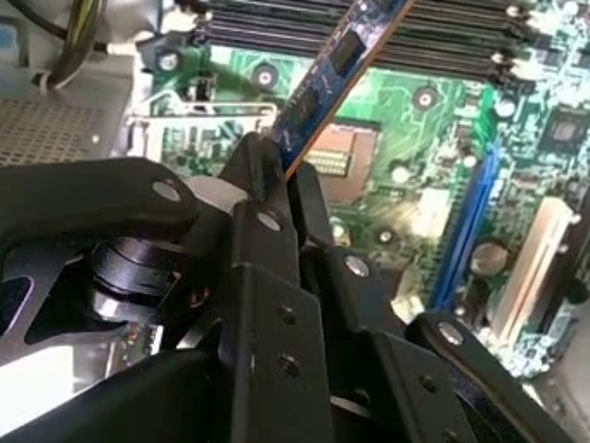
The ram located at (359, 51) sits fifteen centimetres from the camera.
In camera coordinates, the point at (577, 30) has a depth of thirty-one centimetres.
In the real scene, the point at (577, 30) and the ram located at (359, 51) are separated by twenty centimetres, point to point.
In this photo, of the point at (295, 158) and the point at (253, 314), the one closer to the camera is the point at (253, 314).
